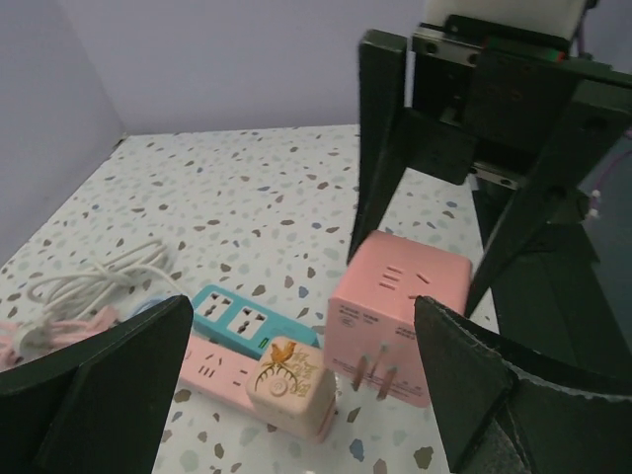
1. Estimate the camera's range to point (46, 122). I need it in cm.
69.6 cm
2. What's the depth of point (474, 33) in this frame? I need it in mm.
164 mm
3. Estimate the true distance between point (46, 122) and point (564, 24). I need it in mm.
821 mm
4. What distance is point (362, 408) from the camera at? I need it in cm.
36.3 cm
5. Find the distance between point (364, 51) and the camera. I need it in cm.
16.8 cm
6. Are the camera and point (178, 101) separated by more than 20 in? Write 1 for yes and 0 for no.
1
